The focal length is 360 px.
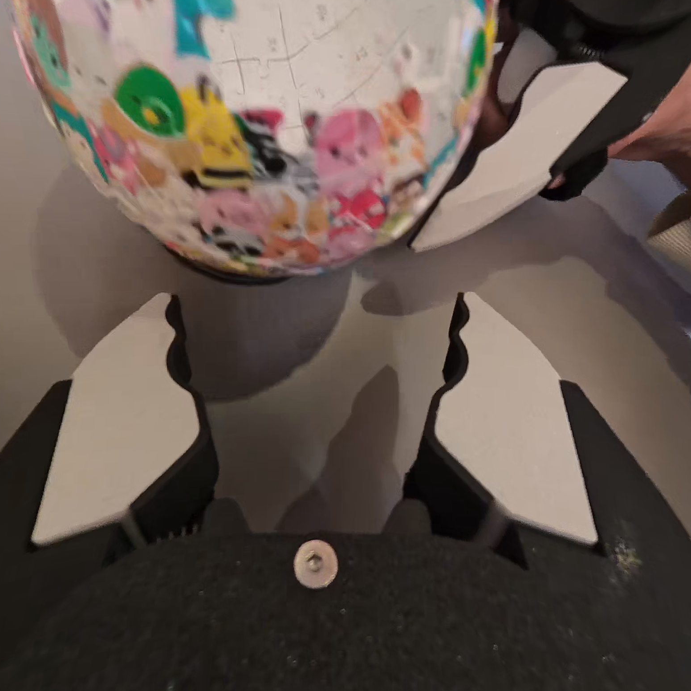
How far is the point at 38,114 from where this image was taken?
5.45 inches

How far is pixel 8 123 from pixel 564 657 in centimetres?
22.7

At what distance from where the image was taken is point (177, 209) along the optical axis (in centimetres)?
7.5

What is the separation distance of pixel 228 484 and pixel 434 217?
13.1 centimetres

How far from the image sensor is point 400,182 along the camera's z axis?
8.1cm

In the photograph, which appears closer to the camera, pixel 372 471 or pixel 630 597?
pixel 630 597

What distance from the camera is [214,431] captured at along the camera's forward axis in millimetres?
140

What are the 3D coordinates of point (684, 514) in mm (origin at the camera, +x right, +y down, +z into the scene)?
(192, 94, 228)

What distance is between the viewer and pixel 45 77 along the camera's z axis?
6.3 cm

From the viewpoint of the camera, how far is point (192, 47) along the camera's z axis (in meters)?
0.054

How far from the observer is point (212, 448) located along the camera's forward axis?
7.5 centimetres

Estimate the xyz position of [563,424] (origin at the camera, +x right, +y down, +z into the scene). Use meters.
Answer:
(0.045, 0.016, 0.079)

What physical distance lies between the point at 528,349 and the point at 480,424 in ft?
0.107

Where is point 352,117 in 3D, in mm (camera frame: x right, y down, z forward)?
(1, -44, 65)

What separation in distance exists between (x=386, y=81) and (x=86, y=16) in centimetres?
5.3

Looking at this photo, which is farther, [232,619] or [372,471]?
[372,471]

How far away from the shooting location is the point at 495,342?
0.099 meters

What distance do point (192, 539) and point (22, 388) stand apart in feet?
0.368

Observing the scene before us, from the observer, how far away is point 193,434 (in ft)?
0.234

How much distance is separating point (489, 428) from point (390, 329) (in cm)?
10.8
